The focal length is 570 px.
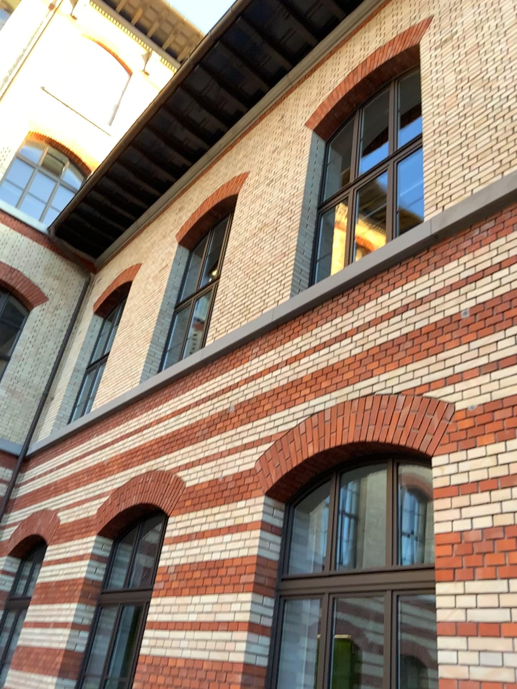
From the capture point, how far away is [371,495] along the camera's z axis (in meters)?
4.36

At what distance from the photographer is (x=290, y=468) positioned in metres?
4.85

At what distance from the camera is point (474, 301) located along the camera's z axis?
4.05 meters

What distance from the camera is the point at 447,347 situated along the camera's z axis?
409 cm

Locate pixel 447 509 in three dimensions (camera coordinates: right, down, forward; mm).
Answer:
(1170, 1058, 3539)

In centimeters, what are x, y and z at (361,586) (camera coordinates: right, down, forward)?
(74, 178, 408)

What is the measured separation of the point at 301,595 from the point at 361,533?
2.32ft

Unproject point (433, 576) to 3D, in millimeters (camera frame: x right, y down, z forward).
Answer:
(1046, 1418, 3406)

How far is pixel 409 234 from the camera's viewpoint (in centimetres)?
485

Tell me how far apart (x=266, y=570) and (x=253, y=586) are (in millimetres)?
175

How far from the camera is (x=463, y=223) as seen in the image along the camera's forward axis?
177 inches

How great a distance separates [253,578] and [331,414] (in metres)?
1.49

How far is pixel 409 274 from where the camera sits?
4781 mm

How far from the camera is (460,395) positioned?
12.6 ft

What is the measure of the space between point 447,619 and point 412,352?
1.87m

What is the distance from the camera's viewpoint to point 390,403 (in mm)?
4340
